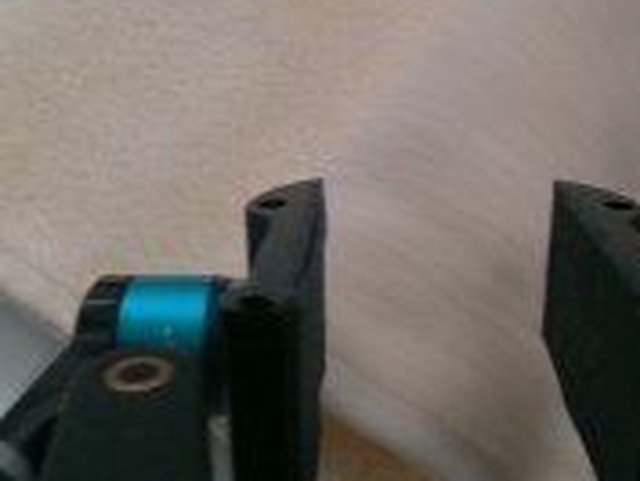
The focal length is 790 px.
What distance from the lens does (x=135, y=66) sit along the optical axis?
206mm

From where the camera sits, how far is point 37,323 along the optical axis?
0.169m

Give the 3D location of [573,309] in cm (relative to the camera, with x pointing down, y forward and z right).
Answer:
(0.8, 9.5, 3.1)

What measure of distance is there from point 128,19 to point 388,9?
0.071 m

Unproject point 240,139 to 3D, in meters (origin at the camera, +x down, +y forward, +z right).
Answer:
(-0.025, 0.194, -0.019)

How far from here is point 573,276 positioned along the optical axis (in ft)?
0.313

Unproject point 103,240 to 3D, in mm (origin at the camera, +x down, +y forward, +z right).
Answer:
(0, 177, -48)

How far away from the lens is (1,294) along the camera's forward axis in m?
0.171

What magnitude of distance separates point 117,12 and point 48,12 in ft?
0.058

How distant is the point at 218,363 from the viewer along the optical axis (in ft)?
0.265

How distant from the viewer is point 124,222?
18.0 centimetres

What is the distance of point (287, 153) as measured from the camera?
19.1 centimetres

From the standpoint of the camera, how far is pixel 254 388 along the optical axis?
2.98 inches

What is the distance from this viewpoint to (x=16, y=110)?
195 millimetres

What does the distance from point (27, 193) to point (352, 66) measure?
86 millimetres
